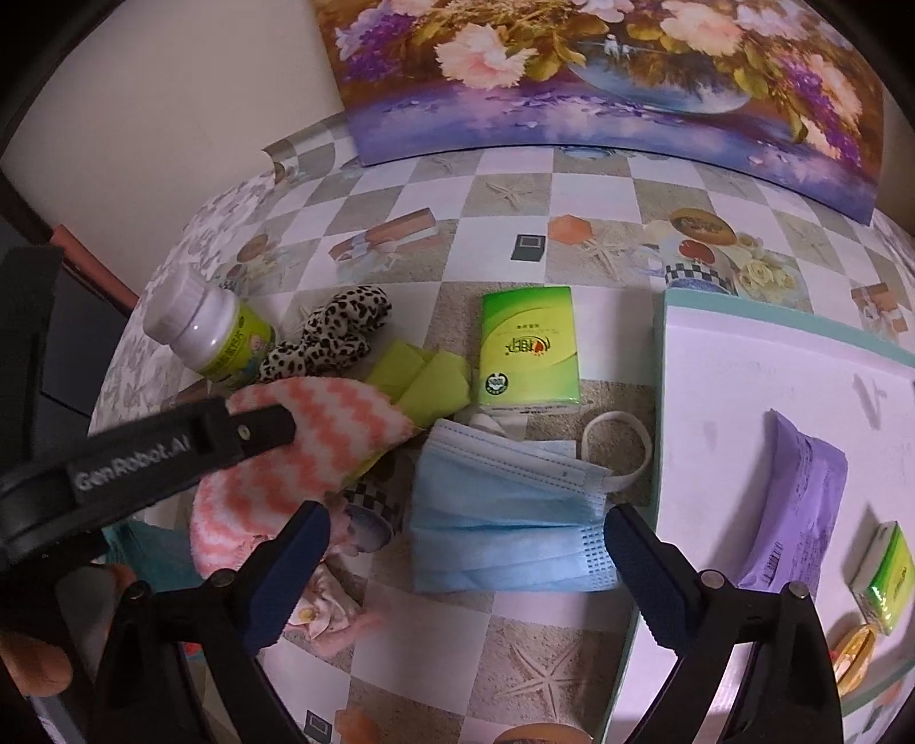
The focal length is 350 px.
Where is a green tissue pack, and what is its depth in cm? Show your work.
Pixel: (529, 349)
Edge pixels: (481, 349), (576, 349)
Span in pixels = 576 - 481 = 95 px
Actual span ≈ 4.6 cm
Depth = focal length · actual span / span in pixels = 350 · 4.6 / 95 = 16.9 cm
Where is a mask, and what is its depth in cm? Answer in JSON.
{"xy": [506, 515], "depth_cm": 13.8}
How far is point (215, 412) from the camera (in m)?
0.082
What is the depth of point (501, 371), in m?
0.163
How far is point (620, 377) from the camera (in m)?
0.171
